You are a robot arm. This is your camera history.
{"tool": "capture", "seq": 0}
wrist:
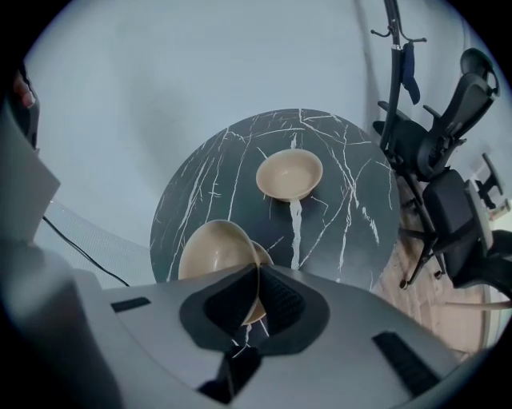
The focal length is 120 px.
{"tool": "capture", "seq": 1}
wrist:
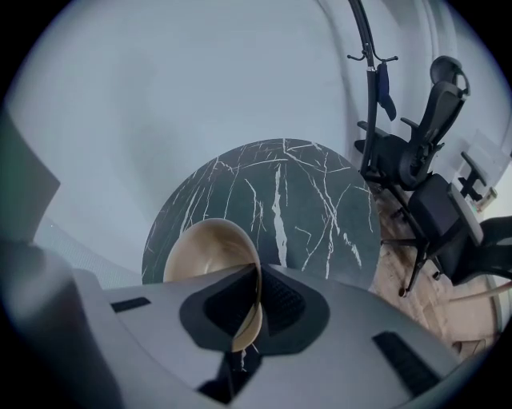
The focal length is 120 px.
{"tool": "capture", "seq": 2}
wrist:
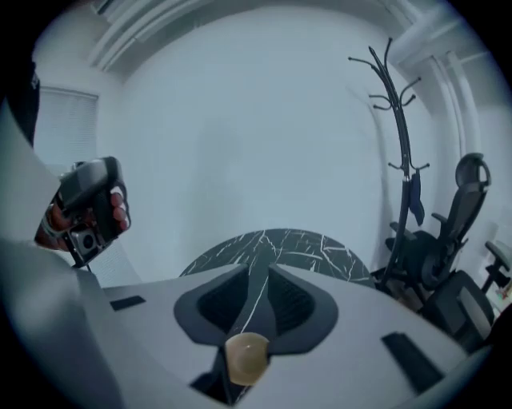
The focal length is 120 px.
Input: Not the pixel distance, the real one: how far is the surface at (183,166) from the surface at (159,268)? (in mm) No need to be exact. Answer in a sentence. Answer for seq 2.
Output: That's roughly 1010 millimetres.
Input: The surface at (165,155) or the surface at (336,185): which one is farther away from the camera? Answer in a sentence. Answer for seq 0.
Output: The surface at (165,155) is further away.
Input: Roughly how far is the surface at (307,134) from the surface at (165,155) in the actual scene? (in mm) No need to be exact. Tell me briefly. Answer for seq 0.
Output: Looks like 756 millimetres.
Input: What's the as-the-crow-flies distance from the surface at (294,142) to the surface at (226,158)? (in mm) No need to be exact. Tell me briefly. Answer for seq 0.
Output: Straight line: 230 millimetres.
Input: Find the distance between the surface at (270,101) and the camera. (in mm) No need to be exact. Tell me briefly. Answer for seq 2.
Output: Maybe 598 millimetres.
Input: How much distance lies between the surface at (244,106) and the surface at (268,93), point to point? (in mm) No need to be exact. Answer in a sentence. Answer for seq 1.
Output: It's about 141 millimetres.
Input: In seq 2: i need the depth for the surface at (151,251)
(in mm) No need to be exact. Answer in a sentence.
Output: It's 905 millimetres away.
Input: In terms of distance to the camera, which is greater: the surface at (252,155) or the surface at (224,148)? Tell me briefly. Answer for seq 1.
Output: The surface at (224,148), I'd say.
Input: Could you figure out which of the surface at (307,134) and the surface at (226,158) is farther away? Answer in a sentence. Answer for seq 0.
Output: That's the surface at (226,158).
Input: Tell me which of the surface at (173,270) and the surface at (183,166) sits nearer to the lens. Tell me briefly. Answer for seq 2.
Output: the surface at (183,166)
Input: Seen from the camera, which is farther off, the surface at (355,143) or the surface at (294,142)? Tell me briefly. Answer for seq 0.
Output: The surface at (294,142), by depth.
